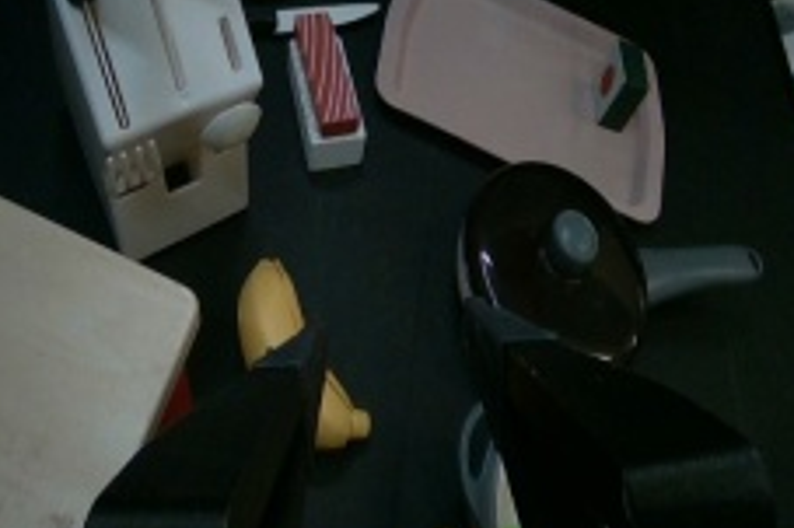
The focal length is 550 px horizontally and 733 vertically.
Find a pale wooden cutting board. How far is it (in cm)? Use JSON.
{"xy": [29, 375], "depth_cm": 18.2}
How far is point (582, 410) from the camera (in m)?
0.062
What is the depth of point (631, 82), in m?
0.408
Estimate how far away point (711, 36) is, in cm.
51.9
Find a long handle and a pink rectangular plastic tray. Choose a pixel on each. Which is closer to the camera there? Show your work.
Long handle: at (704, 270), depth: about 34.4 cm
Pink rectangular plastic tray: at (515, 89), depth: about 43.3 cm
Depths: 34.4 < 43.3
Answer: long handle
